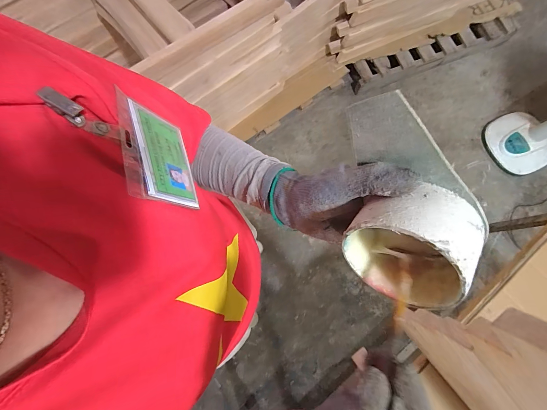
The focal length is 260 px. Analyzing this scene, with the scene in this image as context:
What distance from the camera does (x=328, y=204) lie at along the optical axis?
0.208 m

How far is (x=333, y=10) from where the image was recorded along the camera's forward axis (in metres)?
1.167

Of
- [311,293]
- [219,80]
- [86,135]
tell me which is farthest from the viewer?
[311,293]

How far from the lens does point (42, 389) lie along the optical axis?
0.510 feet

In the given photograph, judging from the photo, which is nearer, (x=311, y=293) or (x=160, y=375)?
(x=160, y=375)

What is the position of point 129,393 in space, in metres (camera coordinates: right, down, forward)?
(-0.105, 0.139, 0.191)

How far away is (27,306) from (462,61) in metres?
2.228

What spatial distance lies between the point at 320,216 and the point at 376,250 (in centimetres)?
5.4

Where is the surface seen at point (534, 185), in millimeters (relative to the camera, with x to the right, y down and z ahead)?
(1456, -108, 1458)

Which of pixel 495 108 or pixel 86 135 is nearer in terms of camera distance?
pixel 86 135

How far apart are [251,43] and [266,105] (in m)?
0.502

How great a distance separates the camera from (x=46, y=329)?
0.552 feet

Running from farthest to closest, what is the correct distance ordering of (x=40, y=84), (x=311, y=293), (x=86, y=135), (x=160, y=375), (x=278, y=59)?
1. (x=311, y=293)
2. (x=278, y=59)
3. (x=160, y=375)
4. (x=86, y=135)
5. (x=40, y=84)

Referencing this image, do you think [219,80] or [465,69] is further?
[465,69]

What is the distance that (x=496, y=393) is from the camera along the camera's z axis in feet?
1.175

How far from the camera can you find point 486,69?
5.519 feet

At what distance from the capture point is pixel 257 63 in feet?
3.324

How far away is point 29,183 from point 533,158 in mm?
2056

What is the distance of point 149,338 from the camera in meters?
0.209

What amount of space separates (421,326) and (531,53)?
2.190 metres

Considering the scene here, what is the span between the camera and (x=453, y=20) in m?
1.546

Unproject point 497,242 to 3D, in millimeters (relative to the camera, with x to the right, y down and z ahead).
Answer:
(1157, 194, 1350)

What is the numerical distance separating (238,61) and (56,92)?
0.897m
